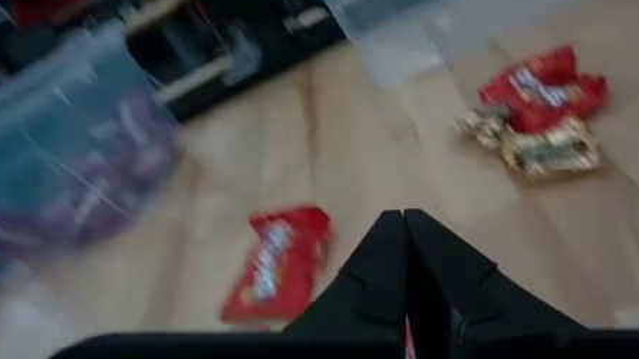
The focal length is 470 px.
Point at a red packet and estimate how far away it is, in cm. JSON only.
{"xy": [540, 88], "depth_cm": 30.3}
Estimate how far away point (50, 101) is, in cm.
37.2
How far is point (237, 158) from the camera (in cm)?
46.2
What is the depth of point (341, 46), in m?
0.564
